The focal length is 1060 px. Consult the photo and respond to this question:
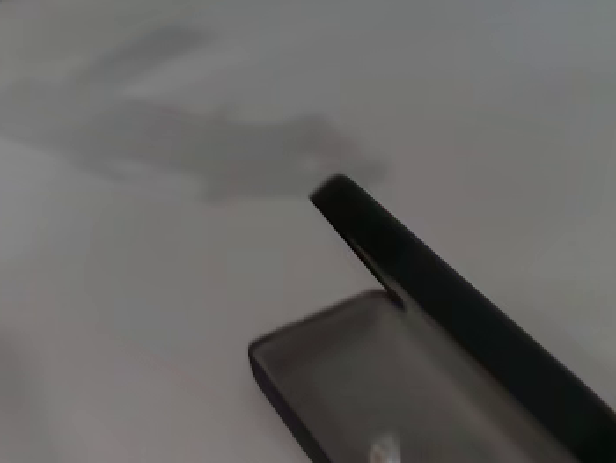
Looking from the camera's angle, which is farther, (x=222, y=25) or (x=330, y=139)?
(x=222, y=25)

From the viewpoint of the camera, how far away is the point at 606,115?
560mm

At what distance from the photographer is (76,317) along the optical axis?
0.483 meters

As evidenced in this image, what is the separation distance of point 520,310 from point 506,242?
0.045m

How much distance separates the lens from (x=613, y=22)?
0.637 meters

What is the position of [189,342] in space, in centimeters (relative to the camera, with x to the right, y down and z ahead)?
(-5.1, 4.8, 46.1)

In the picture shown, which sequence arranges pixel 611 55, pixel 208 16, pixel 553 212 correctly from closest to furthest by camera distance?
pixel 553 212 → pixel 611 55 → pixel 208 16

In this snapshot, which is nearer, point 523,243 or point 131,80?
point 523,243

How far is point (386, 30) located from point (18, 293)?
29.3 cm

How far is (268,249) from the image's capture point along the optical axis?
50.6 centimetres

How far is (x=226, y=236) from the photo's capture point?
517mm

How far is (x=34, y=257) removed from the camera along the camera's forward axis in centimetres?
52.4

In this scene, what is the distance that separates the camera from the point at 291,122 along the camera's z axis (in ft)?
1.947

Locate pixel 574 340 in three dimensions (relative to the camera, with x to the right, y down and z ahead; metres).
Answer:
(0.105, 0.043, 0.435)

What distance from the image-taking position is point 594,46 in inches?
24.27

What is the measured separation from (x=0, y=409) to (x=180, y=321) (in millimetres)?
85

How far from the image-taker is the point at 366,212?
38.5cm

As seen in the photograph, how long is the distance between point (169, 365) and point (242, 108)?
0.682 feet

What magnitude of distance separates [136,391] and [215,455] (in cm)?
5.1

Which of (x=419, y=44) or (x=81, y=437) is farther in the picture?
(x=419, y=44)

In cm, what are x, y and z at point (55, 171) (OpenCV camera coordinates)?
(-14.1, -3.3, 58.5)

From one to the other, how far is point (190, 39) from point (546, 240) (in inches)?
12.07

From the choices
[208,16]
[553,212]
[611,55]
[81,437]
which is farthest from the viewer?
[208,16]
